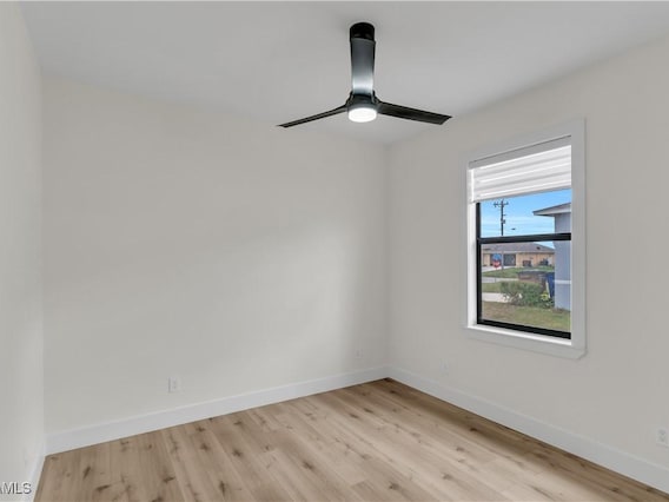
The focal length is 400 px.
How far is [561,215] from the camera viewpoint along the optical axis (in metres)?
3.04

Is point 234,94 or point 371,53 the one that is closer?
point 371,53

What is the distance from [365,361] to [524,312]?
1.72 m

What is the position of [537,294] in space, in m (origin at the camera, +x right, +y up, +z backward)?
(1.63, -0.35, -3.24)

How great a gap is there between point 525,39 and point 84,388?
367cm

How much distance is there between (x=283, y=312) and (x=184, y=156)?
5.35 feet

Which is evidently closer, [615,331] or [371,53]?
[371,53]

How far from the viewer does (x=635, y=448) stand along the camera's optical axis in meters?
2.47

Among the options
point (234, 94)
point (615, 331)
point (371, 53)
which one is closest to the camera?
point (371, 53)

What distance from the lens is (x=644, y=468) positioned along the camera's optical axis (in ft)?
7.92

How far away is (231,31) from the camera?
2211 millimetres

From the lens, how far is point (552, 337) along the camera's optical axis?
118 inches

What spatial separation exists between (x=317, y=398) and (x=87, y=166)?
9.02 feet

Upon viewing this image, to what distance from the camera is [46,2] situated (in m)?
1.95

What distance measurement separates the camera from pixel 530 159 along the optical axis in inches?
122

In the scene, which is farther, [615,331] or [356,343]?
[356,343]

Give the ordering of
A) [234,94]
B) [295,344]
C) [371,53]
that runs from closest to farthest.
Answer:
[371,53]
[234,94]
[295,344]

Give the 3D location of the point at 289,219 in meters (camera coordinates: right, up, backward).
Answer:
(-0.43, 0.30, -3.79)

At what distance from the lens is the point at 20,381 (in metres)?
1.97

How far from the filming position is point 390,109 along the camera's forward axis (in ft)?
7.43

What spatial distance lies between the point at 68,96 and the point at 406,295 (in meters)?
3.40

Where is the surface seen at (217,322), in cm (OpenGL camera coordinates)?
(-100, -61, -337)

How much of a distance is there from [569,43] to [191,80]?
2.43m
